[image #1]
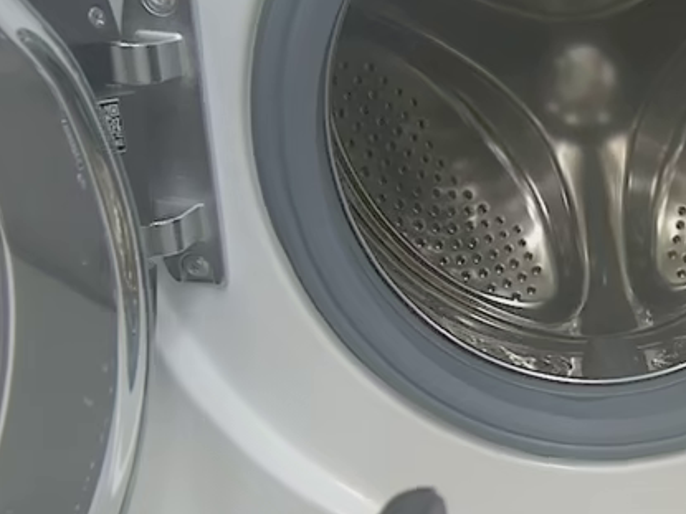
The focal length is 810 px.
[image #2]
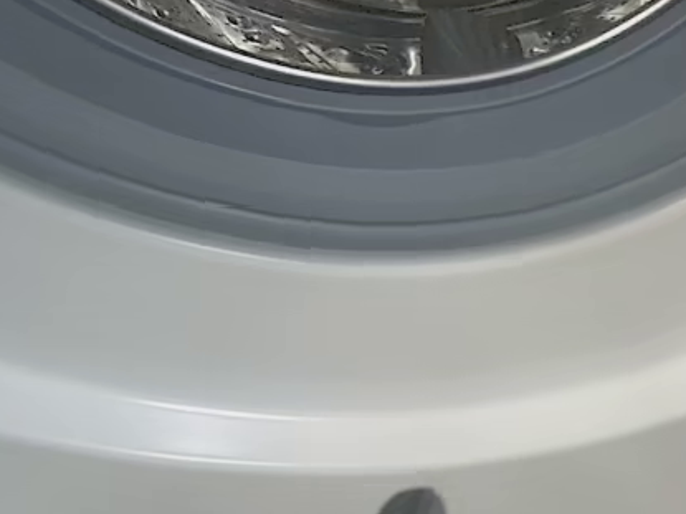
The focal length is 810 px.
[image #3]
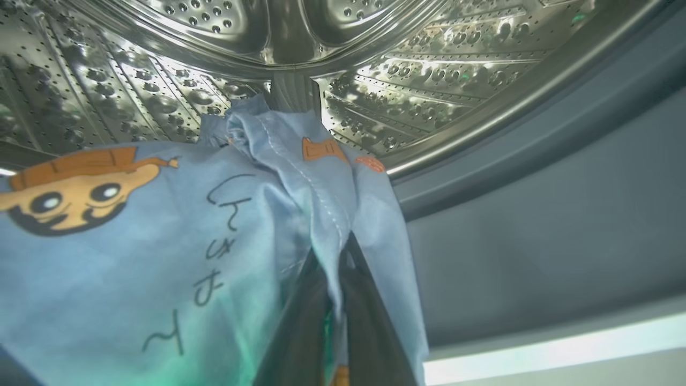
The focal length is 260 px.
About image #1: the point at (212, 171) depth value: 42 cm
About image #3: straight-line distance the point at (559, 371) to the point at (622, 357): 3 cm
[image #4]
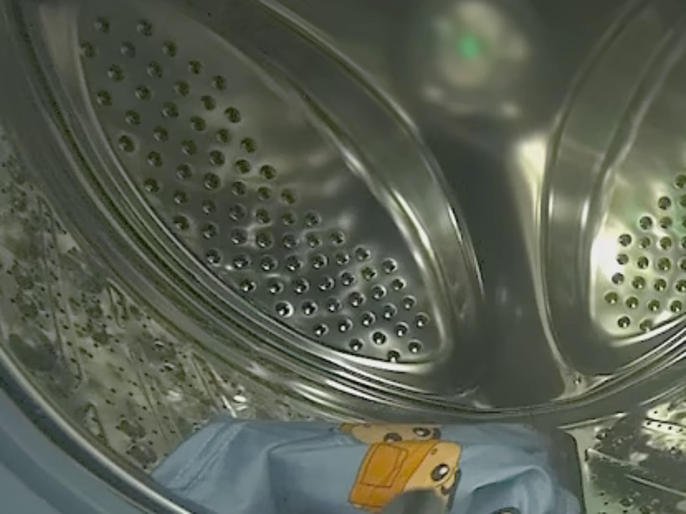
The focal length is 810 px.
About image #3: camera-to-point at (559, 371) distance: 15 cm
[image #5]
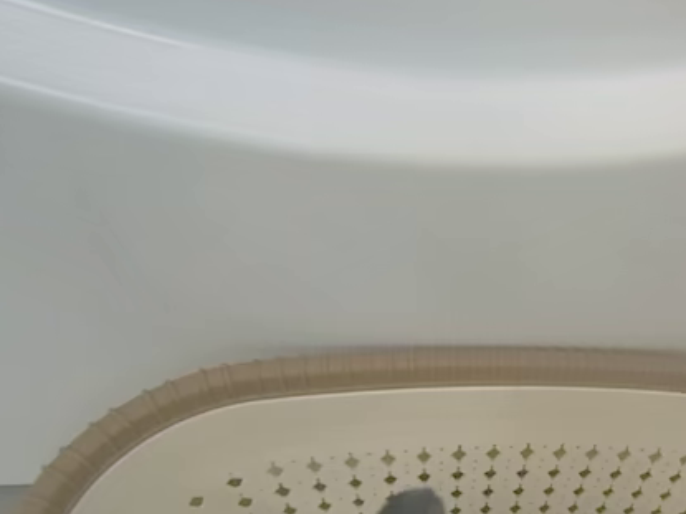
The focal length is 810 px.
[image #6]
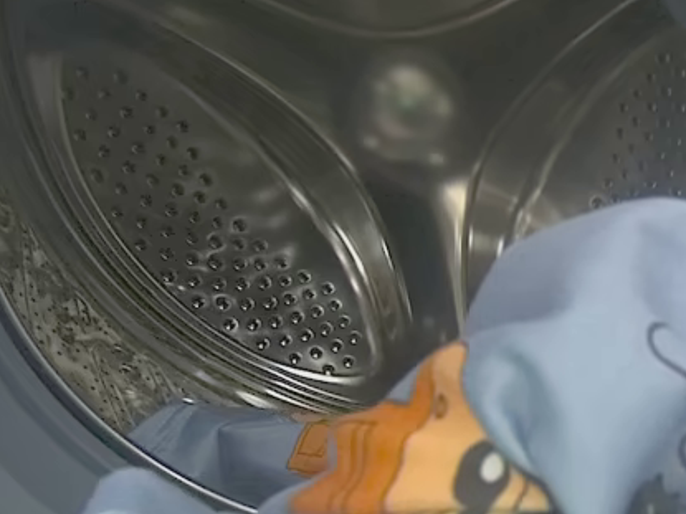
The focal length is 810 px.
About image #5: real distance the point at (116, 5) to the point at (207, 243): 6 cm
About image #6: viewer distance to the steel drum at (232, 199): 62 cm
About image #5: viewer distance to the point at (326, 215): 23 cm
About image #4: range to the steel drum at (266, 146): 52 cm
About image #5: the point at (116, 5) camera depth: 20 cm
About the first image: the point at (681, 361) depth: 45 cm
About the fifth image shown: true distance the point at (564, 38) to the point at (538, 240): 6 cm
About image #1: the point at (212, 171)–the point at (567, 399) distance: 22 cm
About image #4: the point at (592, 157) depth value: 48 cm
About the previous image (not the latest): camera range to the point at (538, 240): 23 cm
